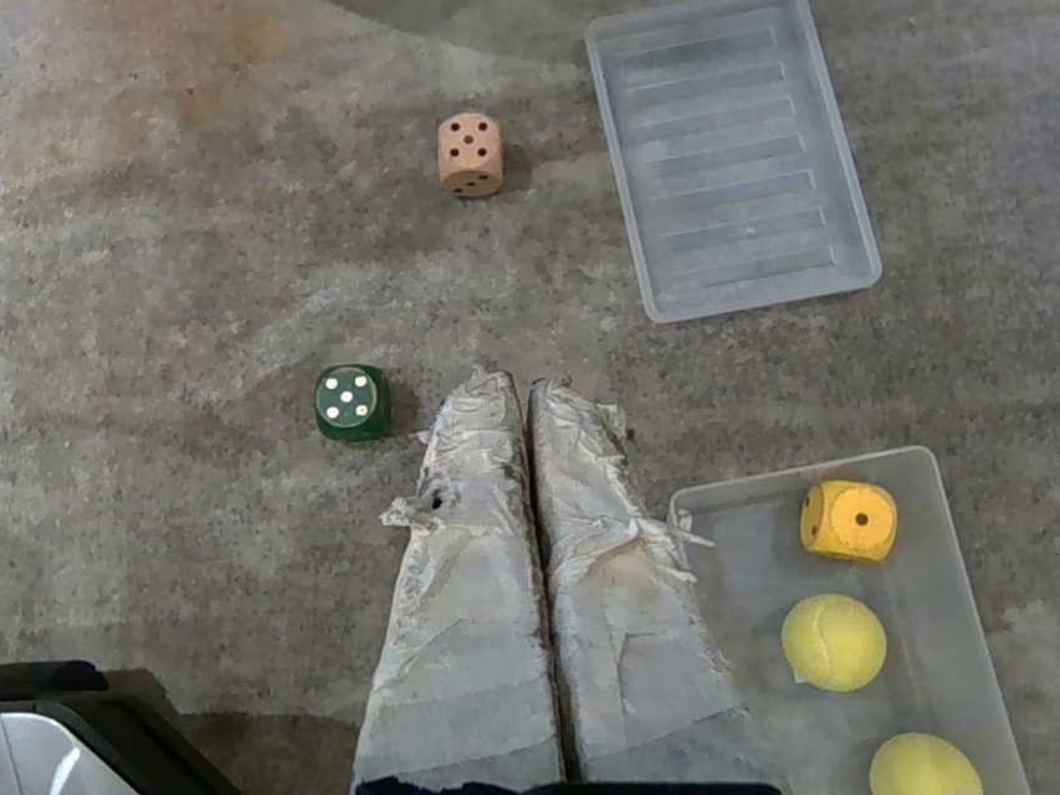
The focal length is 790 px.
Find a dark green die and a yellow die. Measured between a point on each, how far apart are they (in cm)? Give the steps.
Dark green die: pixel (353, 386), depth ≈ 59.4 cm
Yellow die: pixel (850, 507), depth ≈ 54.5 cm
Offset in the image plane ≈ 36.1 cm
Depth offset = 59.4 - 54.5 = 4.9 cm
Total distance = √(offset in the image plane² + depth offset²) = √(36.1² + 4.9²) = 36.4 cm
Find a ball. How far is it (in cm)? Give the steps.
Location: (833, 635)
Opposite edges: (782, 642), (886, 642)
Size in the image = 886 - 782 = 104 px
Actual size ≈ 6.6 cm
Distance from the camera = focal length × actual size / size in the image = 790 × 6.6 / 104 = 50.1 cm
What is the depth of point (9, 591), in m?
0.644
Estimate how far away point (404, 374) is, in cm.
64.6
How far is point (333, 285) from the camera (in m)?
0.664
